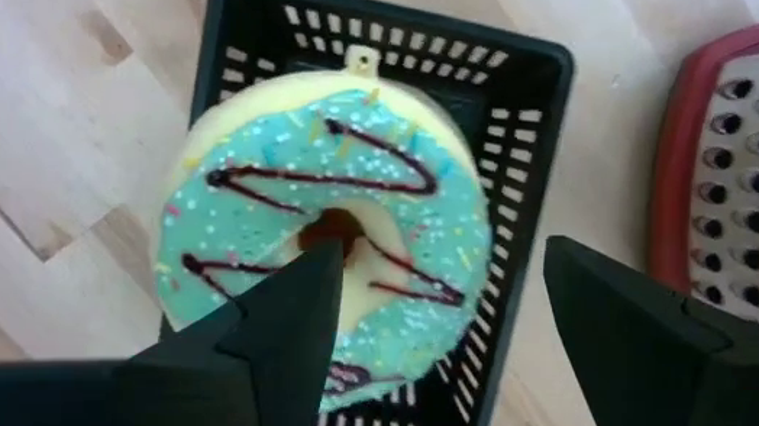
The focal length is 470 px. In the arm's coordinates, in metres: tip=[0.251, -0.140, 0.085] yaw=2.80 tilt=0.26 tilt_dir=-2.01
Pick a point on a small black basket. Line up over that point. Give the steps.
Small black basket: pixel (384, 6)
Where the gripper would land: (455, 258)
Error right in the image ≈ -0.018 m
Error up in the image ≈ 0.068 m
Image right, in the arm's axes = (cos(yaw), sin(yaw)) = (cos(2.80), sin(2.80)) = (-0.942, 0.335)
Image up, in the arm's axes = (-sin(yaw), cos(yaw)) = (-0.335, -0.942)
Move = error right × image right + error up × image up = -0.018 × (-0.942, 0.335) + 0.068 × (-0.335, -0.942) = (-0.006, -0.070) m
New position = tip + move = (0.251, -0.140) + (-0.006, -0.070) = (0.245, -0.210) m
Length of the move = √((-0.006)² + (-0.070)²) = 0.070 m
Lined up before the move (within 0.02 m)? 0.070 ≥ 0.02, so no
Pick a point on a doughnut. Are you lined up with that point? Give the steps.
Doughnut: pixel (312, 216)
Where the gripper would land: (455, 258)
Error right in the image ≈ -0.032 m
Error up in the image ≈ 0.011 m
Image right, in the arm's axes = (cos(yaw), sin(yaw)) = (cos(2.80), sin(2.80)) = (-0.942, 0.335)
Image up, in the arm's axes = (-sin(yaw), cos(yaw)) = (-0.335, -0.942)
Move = error right × image right + error up × image up = -0.032 × (-0.942, 0.335) + 0.011 × (-0.335, -0.942) = (0.026, -0.021) m
New position = tip + move = (0.251, -0.140) + (0.026, -0.021) = (0.277, -0.161) m
Length of the move = √(0.026² + (-0.021)²) = 0.033 m
Lined up (within 0.02 m)? 0.033 ≥ 0.02, so no
